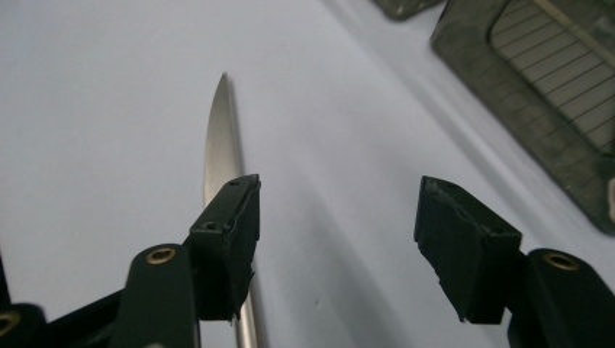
- the knife at (221, 145) depth (from camera): 17.6 centimetres.
- foreground pick, the surface at (109, 200) vs the surface at (177, 102): The surface at (109, 200).
- the surface at (541, 23) range from camera: 21.1 centimetres.
- estimated depth of the surface at (434, 213): 8.9 centimetres.
